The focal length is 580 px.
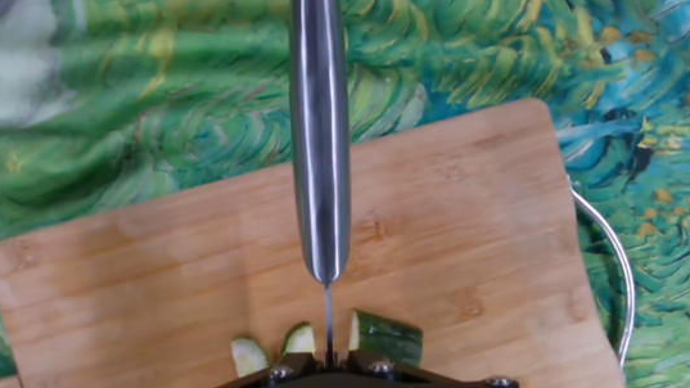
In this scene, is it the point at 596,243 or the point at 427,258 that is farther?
the point at 596,243

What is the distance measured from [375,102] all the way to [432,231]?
8.7 centimetres

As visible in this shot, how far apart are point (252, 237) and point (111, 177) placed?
0.297 ft

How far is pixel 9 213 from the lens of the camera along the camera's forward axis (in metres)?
0.333

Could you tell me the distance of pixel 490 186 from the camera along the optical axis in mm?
349

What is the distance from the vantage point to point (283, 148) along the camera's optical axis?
13.89 inches

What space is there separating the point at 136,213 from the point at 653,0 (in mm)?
341

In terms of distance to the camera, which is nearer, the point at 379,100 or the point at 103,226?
the point at 103,226

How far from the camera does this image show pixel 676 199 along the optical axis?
374mm

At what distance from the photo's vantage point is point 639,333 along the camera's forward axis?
370 millimetres

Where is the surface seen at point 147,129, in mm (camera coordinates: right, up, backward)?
(-117, 38, -342)

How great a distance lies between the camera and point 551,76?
36.4 centimetres

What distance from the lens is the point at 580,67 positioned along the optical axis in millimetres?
367

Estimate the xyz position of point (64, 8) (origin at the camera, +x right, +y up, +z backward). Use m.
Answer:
(-0.165, 0.110, -0.344)

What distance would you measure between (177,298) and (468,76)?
0.219 m

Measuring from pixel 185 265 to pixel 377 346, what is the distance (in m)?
0.119

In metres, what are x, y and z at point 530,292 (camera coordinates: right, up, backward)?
(0.111, -0.059, -0.349)

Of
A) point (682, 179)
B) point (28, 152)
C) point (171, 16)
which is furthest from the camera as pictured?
point (682, 179)

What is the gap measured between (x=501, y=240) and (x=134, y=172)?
8.76 inches

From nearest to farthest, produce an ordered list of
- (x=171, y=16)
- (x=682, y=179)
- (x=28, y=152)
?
(x=28, y=152) → (x=171, y=16) → (x=682, y=179)

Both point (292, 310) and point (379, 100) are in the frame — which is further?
point (379, 100)

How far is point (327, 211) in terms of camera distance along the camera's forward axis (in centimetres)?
15.7

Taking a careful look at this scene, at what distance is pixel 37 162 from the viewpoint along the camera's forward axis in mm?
326
